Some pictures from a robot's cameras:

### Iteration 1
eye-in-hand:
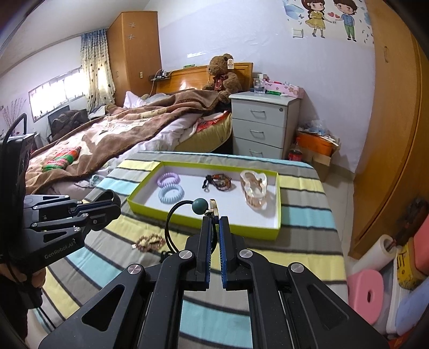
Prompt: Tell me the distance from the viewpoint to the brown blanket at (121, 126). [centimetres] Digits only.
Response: 106.5

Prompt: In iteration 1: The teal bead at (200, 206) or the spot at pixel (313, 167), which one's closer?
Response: teal bead at (200, 206)


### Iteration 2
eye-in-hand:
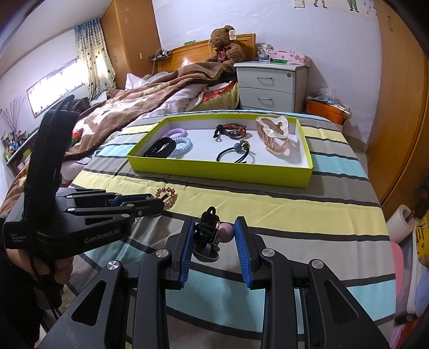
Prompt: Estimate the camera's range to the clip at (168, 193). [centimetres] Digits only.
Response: 21.6

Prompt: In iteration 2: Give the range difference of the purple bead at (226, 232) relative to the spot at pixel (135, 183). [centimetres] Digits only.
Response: -13.0

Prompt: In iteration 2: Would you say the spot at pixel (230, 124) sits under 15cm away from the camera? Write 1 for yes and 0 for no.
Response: 0


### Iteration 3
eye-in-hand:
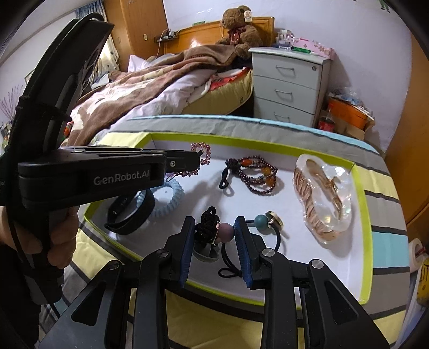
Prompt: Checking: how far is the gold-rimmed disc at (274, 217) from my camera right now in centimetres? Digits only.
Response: 13.2


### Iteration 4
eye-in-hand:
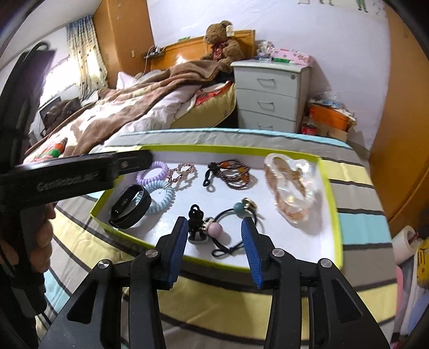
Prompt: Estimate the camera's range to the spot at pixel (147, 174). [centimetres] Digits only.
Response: 25.3

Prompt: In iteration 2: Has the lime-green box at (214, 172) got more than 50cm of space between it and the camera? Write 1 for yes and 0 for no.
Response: 0


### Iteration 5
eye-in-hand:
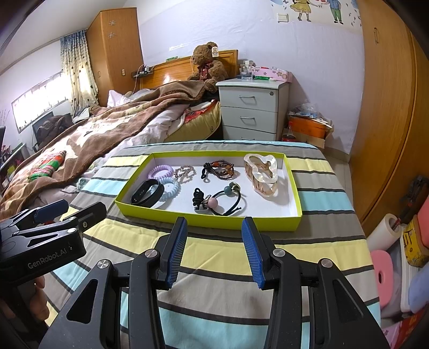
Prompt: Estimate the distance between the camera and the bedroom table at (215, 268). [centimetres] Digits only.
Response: 17.6

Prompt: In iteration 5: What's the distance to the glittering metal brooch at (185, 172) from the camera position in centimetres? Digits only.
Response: 32.3

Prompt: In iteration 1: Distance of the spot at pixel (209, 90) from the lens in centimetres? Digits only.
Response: 118.4

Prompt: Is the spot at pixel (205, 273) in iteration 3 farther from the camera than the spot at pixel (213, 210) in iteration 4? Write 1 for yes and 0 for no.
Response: 0

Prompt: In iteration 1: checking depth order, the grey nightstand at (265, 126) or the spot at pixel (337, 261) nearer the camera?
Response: spot at pixel (337, 261)

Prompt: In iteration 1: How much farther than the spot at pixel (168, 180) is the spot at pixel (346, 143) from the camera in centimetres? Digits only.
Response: 61.3

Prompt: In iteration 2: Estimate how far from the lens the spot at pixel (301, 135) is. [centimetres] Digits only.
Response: 23.0

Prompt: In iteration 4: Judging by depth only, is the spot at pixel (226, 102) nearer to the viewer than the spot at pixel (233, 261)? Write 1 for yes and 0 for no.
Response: 0

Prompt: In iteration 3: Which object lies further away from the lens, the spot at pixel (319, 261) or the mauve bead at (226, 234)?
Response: mauve bead at (226, 234)

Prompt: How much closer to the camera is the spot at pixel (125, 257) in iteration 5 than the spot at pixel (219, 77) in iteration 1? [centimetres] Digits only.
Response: 95.3

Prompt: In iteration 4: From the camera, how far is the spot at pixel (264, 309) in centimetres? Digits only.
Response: 10.7

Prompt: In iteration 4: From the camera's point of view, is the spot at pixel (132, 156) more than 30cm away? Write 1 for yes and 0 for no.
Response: 0

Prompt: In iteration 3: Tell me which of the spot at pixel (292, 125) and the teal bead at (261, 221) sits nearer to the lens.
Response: teal bead at (261, 221)

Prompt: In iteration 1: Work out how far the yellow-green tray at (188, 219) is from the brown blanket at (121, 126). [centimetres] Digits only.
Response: 114.6

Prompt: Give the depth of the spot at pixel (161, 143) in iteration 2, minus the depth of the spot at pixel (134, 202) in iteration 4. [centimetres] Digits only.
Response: 8.1

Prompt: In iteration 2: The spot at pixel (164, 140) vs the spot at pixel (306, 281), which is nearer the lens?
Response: spot at pixel (306, 281)

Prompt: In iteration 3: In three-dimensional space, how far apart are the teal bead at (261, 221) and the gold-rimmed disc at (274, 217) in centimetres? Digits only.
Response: 1.2

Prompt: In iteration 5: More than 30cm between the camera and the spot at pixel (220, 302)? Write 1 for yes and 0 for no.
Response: 0

